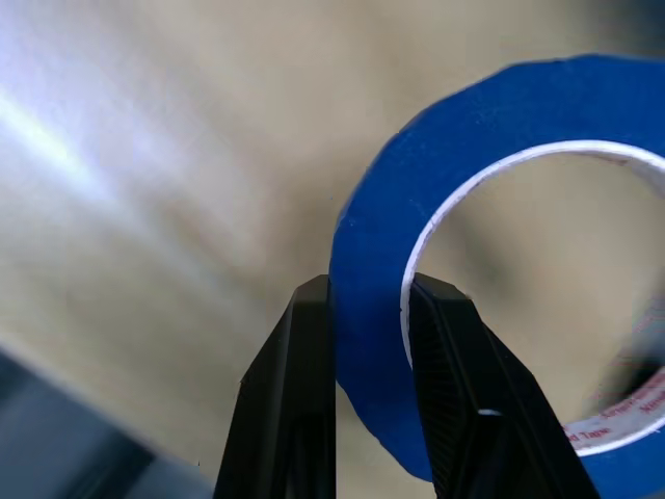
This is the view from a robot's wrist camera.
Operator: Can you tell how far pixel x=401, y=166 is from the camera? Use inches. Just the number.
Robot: 4
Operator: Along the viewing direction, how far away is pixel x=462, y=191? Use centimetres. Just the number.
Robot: 10
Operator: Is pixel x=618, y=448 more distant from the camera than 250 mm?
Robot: Nope.
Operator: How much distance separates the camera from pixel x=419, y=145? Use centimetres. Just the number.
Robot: 9
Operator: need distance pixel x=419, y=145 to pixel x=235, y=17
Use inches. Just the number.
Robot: 4
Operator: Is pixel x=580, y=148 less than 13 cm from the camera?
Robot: Yep.
